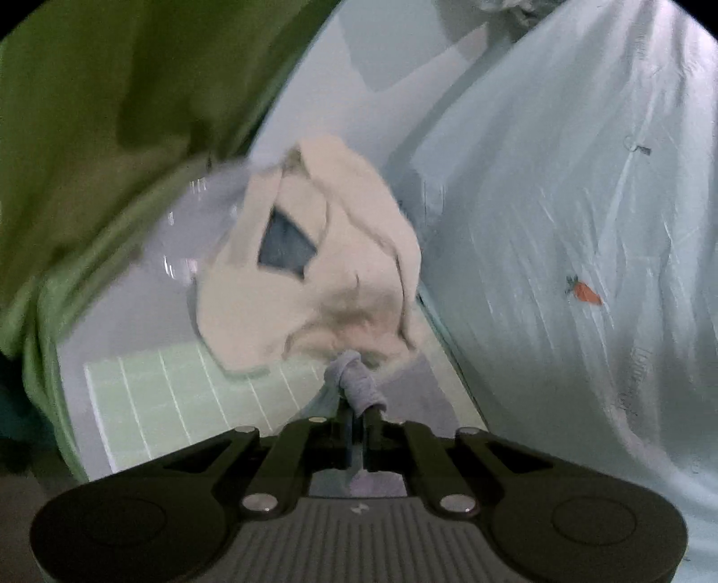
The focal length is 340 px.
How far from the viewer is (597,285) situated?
40.8 centimetres

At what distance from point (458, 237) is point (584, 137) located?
29.9cm

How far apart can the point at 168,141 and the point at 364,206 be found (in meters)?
0.319

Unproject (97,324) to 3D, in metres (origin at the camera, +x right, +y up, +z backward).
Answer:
(-0.279, 0.000, -0.280)

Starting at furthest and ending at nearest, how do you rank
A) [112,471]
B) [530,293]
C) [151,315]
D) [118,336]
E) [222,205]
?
[530,293], [222,205], [151,315], [118,336], [112,471]

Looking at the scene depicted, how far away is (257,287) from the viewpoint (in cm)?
35.7

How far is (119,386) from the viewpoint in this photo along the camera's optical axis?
0.269 metres

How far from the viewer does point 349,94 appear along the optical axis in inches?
17.66

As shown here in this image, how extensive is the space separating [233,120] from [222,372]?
37.7 centimetres

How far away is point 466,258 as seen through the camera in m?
0.579

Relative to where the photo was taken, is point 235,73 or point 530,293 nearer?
point 235,73

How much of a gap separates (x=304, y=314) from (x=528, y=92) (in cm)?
51.4

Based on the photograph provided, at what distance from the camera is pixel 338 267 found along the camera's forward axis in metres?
0.401

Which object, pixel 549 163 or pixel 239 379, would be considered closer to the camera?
pixel 239 379

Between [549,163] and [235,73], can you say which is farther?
[549,163]

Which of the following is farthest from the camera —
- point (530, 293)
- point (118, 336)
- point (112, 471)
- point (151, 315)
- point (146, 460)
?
point (530, 293)

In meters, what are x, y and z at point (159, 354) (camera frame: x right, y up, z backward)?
(-0.212, -0.032, -0.315)

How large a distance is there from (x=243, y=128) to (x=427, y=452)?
1.767ft

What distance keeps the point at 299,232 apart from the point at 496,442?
15.38 inches

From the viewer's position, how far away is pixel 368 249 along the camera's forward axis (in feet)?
1.410

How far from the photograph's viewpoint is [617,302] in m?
0.391

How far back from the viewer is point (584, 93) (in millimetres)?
349

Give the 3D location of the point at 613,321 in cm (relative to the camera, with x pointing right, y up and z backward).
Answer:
(38.5, 0.5, -40.1)
